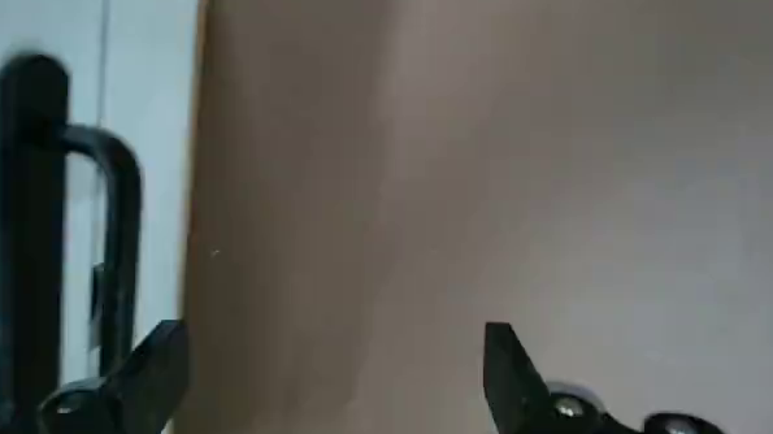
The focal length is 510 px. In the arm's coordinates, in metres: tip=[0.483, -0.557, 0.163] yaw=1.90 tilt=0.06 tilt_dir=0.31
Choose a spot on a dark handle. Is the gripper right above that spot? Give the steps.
Dark handle: at (37, 238)
Spot straight below the gripper: (357, 200)
Error right in the picture ~ -0.100 m
Error up in the picture ~ 0.026 m, after correcting for the viewing angle (in raw pixels, the point is below the landing spot)
Picture right, in the arm's axes = (cos(yaw), sin(yaw)) = (cos(1.90), sin(1.90)) = (-0.323, 0.946)
Picture up, in the arm's axes = (-sin(yaw), cos(yaw)) = (-0.946, -0.323)
Move = error right * picture right + error up * picture up = -0.100 * (-0.323, 0.946) + 0.026 * (-0.946, -0.323) = (0.008, -0.103) m
New position = tip + move = (0.483, -0.557) + (0.008, -0.103) = (0.491, -0.660) m
Distance to move = sqrt(0.008**2 + (-0.103)**2) = 0.103 m
Lined up (within 0.02 m)? 0.103 >= 0.02, so no
